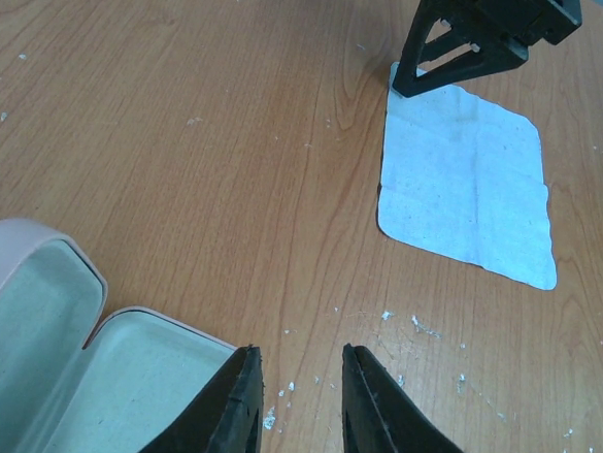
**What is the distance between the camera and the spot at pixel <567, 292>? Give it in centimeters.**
26.7 cm.

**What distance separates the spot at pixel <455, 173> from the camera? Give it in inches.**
10.6 in.

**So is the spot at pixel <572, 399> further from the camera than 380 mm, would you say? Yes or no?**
No.

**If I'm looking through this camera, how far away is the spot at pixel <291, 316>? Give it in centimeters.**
19.4 cm.

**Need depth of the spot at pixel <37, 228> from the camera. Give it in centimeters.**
9.9 cm.

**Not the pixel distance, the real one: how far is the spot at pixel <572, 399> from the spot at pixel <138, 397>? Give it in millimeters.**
239 mm.

